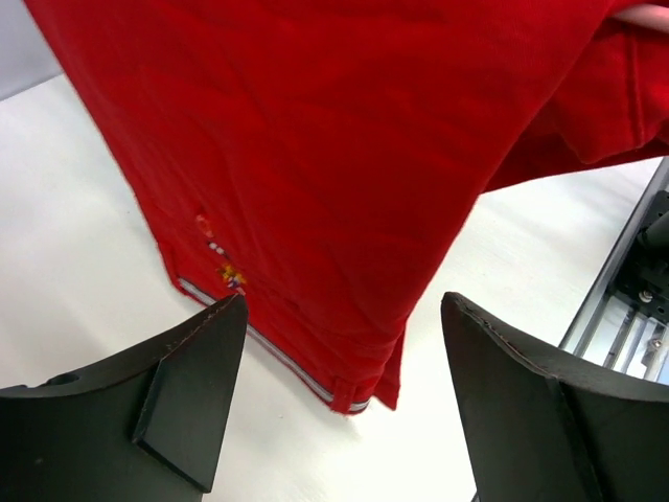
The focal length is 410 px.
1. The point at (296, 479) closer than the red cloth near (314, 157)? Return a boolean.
False
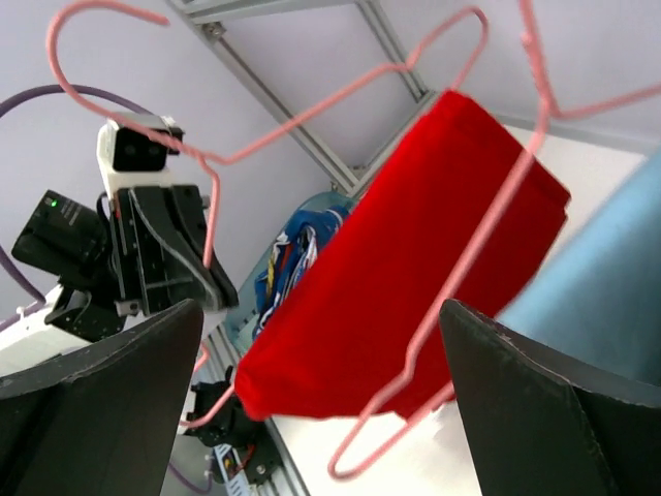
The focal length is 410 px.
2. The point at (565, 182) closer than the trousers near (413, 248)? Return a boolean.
False
